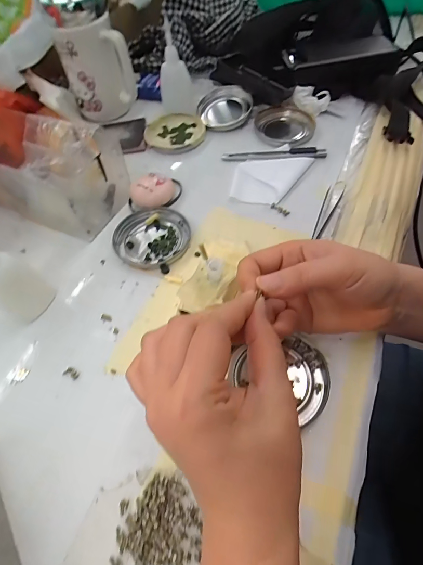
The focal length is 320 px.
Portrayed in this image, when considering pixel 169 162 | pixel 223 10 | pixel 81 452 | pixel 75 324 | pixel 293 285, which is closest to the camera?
pixel 293 285

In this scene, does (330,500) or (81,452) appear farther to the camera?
(81,452)

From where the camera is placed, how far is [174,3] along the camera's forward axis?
48.1 centimetres

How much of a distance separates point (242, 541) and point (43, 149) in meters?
0.403

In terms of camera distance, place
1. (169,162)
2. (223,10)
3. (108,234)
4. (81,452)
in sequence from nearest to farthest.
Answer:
(81,452)
(108,234)
(169,162)
(223,10)

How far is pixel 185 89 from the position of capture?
0.457 metres

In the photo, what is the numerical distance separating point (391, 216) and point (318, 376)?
197mm

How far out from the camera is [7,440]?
23.7 cm

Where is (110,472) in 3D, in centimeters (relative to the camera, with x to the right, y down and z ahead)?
(-7.1, 13.3, 22.4)

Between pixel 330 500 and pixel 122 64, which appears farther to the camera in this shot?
pixel 122 64

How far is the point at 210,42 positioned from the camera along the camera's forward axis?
52.6 centimetres

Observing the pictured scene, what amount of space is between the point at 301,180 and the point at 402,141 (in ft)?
0.425

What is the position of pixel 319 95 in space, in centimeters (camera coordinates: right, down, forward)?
(14.9, -25.6, 44.0)

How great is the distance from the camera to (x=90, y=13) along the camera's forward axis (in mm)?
380

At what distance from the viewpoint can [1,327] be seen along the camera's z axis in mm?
291

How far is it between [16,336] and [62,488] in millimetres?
137

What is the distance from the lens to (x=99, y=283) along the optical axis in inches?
12.28

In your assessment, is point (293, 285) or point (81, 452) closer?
point (293, 285)

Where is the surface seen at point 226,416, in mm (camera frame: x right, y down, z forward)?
(6, 59, 140)

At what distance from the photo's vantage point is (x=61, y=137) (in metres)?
0.339

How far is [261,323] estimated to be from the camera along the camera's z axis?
18.1cm

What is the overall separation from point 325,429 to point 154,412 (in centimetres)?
14.2

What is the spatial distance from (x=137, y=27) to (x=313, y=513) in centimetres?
67.6
